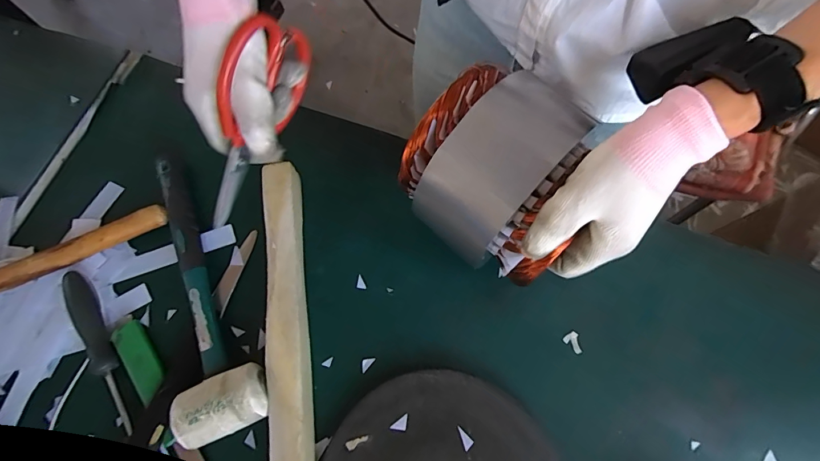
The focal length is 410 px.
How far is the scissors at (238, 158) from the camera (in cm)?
30.3
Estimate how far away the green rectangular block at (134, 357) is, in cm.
36.8
